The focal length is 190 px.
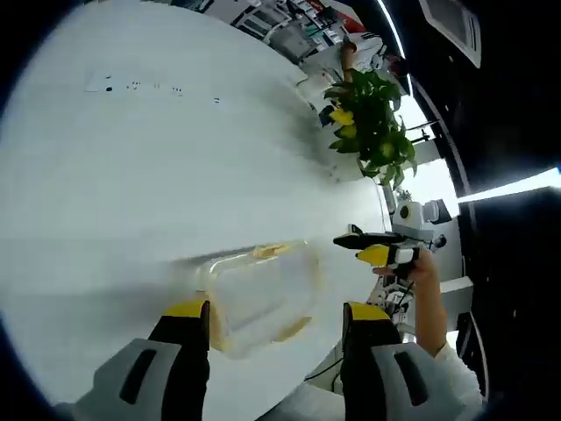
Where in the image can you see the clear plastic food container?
(259, 298)

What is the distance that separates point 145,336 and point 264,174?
322mm

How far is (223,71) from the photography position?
31.9cm

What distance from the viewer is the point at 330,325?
0.40 meters

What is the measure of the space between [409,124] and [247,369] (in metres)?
5.88

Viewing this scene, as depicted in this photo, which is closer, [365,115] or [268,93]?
[365,115]

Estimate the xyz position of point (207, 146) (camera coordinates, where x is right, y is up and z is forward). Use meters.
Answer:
(-0.108, 0.109, 0.258)

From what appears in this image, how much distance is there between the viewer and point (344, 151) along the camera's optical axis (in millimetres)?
462

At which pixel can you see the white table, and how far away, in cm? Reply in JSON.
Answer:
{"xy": [131, 175], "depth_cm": 16.5}

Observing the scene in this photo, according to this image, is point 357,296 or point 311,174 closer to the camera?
point 311,174

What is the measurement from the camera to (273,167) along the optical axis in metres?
0.37

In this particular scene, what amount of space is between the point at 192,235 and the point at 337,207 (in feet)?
1.52

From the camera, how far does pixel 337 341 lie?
414mm

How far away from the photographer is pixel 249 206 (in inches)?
11.70

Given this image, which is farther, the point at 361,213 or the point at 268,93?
the point at 361,213

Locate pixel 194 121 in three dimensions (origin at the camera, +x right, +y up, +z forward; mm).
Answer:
(-132, 153, 246)

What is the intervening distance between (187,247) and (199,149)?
14.4 centimetres

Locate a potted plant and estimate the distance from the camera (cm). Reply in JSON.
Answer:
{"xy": [369, 123], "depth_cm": 38.9}

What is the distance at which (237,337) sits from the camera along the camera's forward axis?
220mm

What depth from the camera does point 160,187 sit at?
194 millimetres
